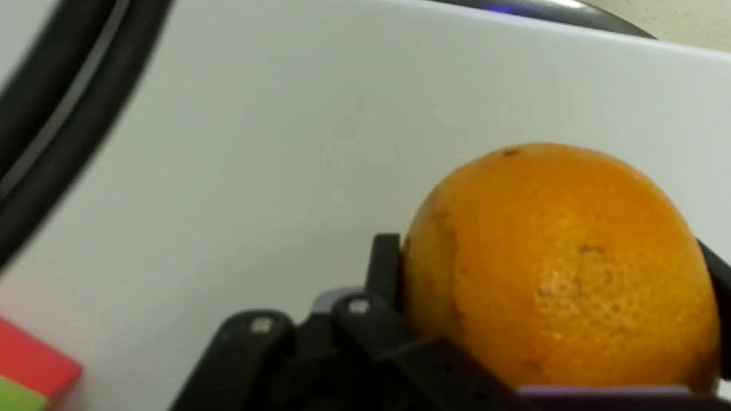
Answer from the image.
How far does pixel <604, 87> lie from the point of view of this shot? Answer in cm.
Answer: 20.7
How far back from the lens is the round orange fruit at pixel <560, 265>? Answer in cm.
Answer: 11.6
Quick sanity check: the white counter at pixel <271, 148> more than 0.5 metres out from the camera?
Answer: No
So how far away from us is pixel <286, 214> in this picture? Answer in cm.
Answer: 22.3
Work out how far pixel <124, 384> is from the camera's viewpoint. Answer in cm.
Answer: 23.9
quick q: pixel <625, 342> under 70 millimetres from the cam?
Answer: No
